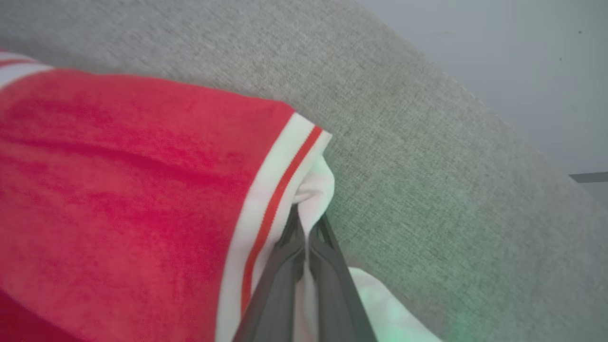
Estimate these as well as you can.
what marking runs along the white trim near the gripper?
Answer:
a thin red stripe runs down the middle of it.
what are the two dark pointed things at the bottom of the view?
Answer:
the gripper's fingers
The spot at <345, 221>: more than 300 mm from the lens or not? Write 1 for yes and 0 for no.
Answer:
0
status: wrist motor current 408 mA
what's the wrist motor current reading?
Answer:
408 mA
Depth reading at the spot at <163, 289> in mm?
Answer:
Looks like 91 mm.
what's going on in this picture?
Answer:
a dark two-fingered gripper is at the edge of a piece of red fabric with white trim, lying on a grey textured surface.
Could you estimate how far the garment at <118, 180> is from the camera in mm?
Answer:
The camera is 96 mm from the garment at <118, 180>.
